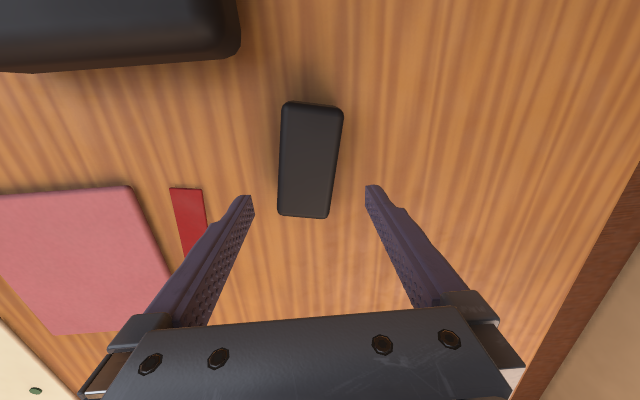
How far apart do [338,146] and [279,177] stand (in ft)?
0.223

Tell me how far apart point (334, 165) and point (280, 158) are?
0.055 metres

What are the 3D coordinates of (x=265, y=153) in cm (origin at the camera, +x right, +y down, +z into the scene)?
(-6.5, -5.5, 27.5)

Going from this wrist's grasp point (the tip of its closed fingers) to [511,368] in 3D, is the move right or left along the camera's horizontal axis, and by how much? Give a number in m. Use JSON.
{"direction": "right", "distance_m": 0.054}

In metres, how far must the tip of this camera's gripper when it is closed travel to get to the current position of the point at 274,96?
0.144

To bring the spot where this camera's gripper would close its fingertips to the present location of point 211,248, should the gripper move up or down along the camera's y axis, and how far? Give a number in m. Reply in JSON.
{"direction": "down", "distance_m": 0.022}

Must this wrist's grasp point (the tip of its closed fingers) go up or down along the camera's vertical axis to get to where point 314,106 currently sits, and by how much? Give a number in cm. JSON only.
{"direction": "up", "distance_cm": 8.6}

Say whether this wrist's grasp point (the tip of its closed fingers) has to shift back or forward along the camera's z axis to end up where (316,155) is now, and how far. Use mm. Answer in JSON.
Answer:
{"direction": "forward", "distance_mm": 59}

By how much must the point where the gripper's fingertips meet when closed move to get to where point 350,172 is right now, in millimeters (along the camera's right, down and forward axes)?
(46, -35, 121)

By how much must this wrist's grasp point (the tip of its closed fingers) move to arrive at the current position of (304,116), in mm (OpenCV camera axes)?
(-6, -77, 43)

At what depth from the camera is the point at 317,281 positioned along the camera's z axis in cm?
36.4

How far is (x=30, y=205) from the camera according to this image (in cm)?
28.0

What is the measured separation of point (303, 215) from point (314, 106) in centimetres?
11.3

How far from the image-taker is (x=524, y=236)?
340 mm

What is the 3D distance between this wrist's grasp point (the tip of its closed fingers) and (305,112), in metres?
0.090

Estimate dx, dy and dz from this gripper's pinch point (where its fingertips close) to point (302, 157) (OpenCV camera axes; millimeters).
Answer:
(-9, -42, 60)

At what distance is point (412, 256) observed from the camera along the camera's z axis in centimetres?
9.4

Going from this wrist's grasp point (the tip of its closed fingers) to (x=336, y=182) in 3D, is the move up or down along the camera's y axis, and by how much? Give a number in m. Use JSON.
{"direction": "up", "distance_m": 0.022}

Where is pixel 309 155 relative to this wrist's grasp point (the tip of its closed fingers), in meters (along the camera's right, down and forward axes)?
(-0.002, -0.044, 0.059)

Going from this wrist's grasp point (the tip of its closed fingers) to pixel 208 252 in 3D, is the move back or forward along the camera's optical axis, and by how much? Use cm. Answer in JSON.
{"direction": "back", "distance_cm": 6.4}
